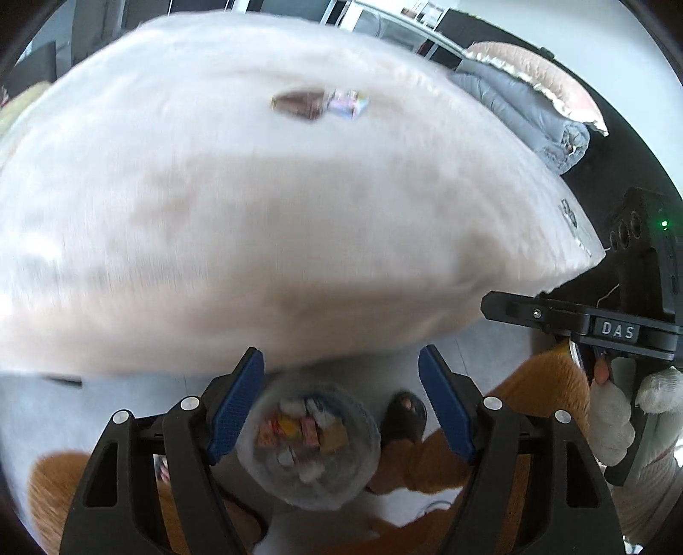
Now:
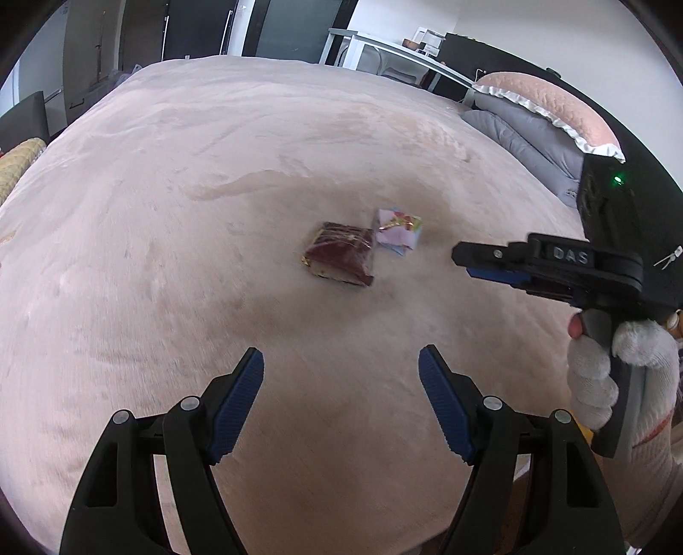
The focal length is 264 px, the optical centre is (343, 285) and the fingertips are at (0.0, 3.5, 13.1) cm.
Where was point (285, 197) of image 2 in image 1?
[267, 78]
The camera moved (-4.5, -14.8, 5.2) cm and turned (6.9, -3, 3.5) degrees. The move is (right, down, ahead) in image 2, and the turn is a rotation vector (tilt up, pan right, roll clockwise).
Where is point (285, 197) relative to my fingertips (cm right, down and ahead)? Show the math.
Same point in image 1: (267, 78)
Lens distortion: too large to triangulate
Depth ≈ 25.2 cm
Right of the camera ≈ -5.8 cm
Down from the camera ≈ -8.9 cm
From the fingertips = (right, down, depth) - fingertips = (-5.8, -8.9, 25.2) - (0.0, 3.5, 13.1) = (-5.8, -12.4, 12.1) cm
Between the fingers? no
